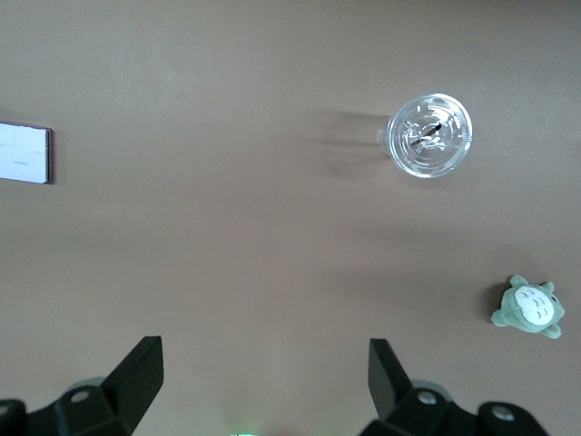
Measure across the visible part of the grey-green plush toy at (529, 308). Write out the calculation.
Real size ≈ 7.5 cm
Edges: (525, 331), (535, 285)
Size in the image = √((535 − 525)² + (331 − 285)²) = 47 px
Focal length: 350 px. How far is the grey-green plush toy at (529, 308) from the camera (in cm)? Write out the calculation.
Distance = focal length × real size / size in the image = 350 × 7.5 / 47 = 55.9 cm
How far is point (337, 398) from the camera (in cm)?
66.3
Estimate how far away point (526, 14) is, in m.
0.513
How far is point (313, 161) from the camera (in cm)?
56.1
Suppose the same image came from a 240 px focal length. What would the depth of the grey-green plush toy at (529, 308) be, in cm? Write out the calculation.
Distance = focal length × real size / size in the image = 240 × 7.5 / 47 = 38.3 cm
